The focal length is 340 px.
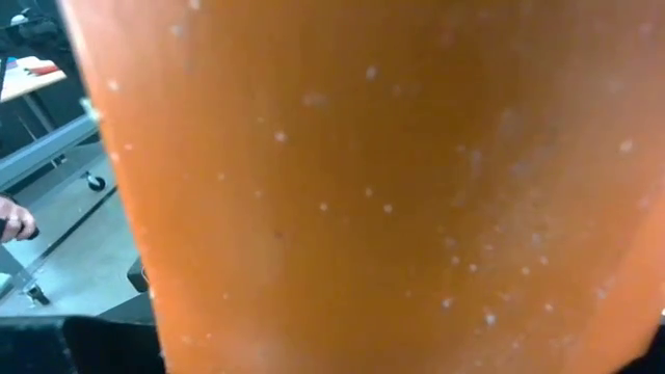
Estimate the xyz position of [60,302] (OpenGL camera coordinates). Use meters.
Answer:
(-1.502, -0.633, -1.856)

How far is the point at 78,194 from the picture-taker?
115.86 inches

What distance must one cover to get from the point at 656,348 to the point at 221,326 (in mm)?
64

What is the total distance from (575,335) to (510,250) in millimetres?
18

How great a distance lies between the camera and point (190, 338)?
54mm

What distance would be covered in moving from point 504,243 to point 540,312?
0.042ft

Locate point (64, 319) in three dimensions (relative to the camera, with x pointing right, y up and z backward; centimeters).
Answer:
(-2.9, -1.4, -3.6)

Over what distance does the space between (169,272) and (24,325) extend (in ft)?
0.061

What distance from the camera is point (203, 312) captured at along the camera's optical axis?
0.052 m

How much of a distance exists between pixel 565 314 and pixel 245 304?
48 mm

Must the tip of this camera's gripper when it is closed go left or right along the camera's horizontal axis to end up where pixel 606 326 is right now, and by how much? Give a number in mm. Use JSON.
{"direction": "right", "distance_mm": 31}

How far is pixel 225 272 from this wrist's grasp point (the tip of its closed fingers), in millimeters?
65

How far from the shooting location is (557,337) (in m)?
0.050

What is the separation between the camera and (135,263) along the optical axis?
52.4cm

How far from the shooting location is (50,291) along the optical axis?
1.952 m

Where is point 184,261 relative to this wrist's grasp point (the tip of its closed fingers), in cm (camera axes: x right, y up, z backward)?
(-3.2, 0.8, 5.9)

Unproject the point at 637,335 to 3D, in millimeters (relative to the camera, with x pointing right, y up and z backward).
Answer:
(46, -22, -49)

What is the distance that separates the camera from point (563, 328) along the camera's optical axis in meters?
0.050

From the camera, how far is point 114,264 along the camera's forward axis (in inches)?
80.83

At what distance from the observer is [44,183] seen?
2.829 m
